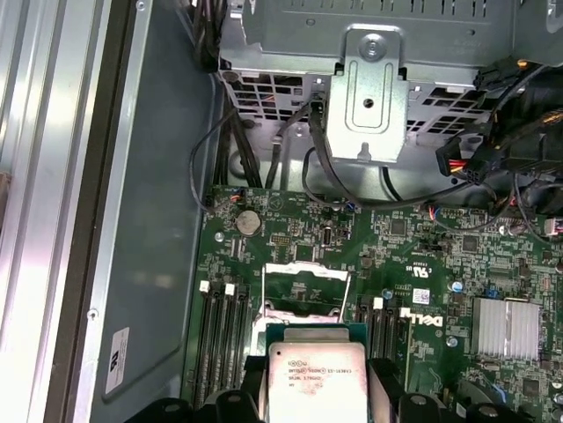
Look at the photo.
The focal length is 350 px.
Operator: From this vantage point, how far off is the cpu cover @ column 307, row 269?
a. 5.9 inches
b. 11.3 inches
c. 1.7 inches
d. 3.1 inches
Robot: b.
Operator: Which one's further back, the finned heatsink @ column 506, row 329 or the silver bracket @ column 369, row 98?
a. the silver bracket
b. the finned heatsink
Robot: b.
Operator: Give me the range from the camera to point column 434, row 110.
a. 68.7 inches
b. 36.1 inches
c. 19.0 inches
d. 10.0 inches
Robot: d.
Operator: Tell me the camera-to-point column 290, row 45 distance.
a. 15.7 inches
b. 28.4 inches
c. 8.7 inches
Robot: c.
